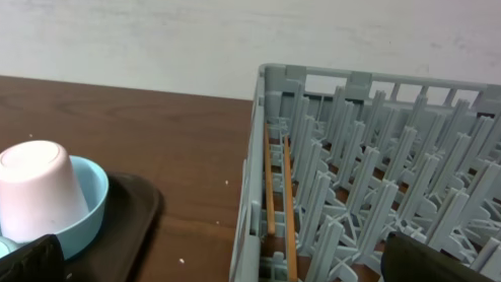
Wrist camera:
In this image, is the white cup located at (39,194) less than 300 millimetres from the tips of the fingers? Yes.
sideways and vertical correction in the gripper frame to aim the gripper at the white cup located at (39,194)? 136 millimetres left, 70 millimetres down.
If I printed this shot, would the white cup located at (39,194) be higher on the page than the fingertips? Yes.
